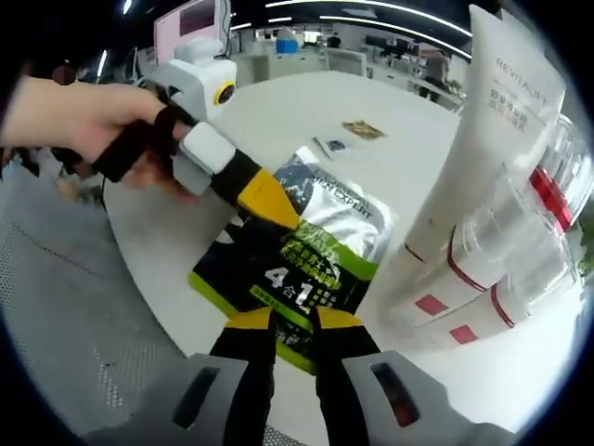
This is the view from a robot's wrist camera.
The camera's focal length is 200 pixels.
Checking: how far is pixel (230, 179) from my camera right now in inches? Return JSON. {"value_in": 4.5}
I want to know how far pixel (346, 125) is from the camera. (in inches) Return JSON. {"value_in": 12.2}
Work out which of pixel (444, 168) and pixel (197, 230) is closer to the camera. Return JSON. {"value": "pixel (444, 168)"}
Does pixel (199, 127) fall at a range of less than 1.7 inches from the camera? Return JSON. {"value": false}
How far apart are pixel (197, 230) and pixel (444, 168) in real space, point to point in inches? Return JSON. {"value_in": 7.6}
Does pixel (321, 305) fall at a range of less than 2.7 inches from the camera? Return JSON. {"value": false}
